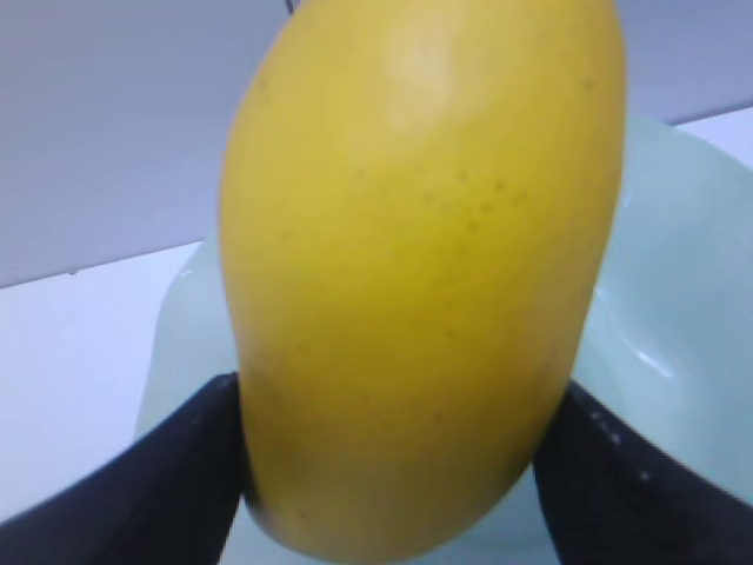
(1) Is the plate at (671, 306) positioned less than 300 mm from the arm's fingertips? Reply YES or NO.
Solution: YES
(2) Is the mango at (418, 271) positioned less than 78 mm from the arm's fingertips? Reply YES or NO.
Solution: YES
